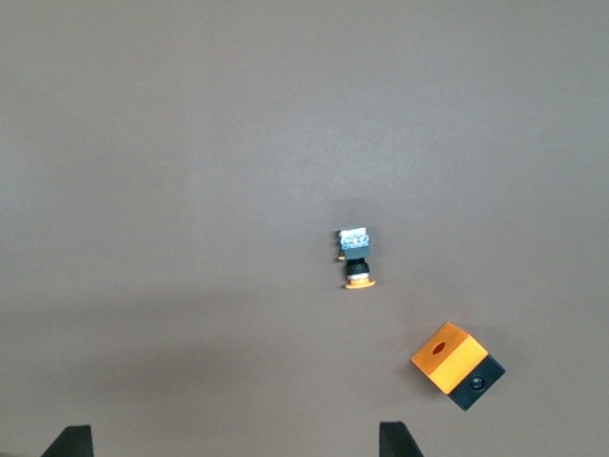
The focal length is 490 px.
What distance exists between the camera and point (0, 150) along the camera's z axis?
608 millimetres

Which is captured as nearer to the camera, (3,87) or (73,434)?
(73,434)

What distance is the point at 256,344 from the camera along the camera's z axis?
0.642 m

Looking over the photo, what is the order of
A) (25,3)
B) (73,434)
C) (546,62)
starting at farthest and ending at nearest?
1. (546,62)
2. (25,3)
3. (73,434)

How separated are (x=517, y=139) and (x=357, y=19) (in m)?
0.258

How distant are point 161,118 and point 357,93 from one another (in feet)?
0.835

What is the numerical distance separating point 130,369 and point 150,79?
15.03 inches

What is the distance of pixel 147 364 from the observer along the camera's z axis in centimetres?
63.1

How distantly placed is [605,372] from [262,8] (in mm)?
666

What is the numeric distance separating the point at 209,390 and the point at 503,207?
461mm

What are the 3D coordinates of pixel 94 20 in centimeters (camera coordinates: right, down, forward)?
(-26.7, -26.5, 61.3)

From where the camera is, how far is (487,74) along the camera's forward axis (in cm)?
65.3

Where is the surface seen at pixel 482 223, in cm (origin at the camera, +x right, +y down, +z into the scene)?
(23.3, -0.6, 66.0)

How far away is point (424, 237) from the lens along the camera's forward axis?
2.146ft

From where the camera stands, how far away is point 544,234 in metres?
0.666

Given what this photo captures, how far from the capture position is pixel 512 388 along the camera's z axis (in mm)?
670

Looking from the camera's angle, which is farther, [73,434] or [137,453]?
[137,453]

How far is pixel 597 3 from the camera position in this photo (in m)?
0.661

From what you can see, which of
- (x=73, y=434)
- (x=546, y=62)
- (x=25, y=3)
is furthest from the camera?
(x=546, y=62)

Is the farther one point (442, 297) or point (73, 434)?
point (442, 297)

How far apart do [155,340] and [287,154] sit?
0.302 meters

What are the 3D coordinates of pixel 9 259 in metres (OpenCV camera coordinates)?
(-0.391, 0.041, 0.613)

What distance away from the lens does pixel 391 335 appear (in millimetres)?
655
